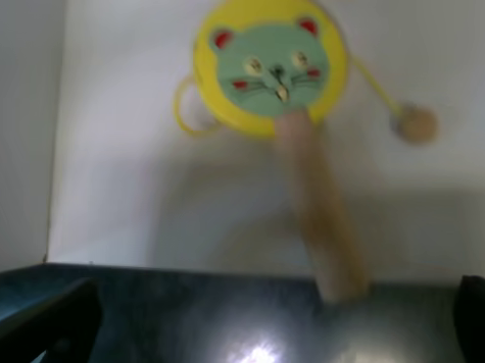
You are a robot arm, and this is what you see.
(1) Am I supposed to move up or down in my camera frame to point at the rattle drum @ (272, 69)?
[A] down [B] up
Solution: [B]
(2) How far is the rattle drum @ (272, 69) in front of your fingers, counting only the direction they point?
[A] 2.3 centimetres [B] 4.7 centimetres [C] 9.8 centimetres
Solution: [B]
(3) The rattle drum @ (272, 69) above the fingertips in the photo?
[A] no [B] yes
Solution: [B]
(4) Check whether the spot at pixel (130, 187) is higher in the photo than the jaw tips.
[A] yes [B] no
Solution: [A]
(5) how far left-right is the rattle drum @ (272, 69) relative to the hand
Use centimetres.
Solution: Right 0.4 centimetres
